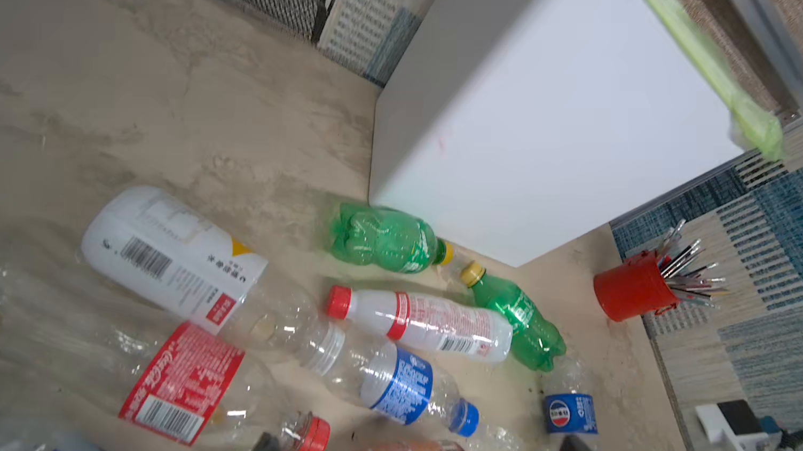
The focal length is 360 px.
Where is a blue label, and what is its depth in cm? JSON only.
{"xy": [402, 402], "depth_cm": 30.4}
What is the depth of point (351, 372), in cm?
29.2
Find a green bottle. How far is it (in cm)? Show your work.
Position in the image: (537, 345)
Endpoints: (467, 267), (552, 361)
Size in pixels = √((552 - 467)² + (361 - 267)²) = 127 px
Real size ≈ 15.5 cm
Depth = focal length · real size / size in pixels = 360 · 15.5 / 127 = 43.9 cm
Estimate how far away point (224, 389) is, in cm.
22.6
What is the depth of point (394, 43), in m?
0.537
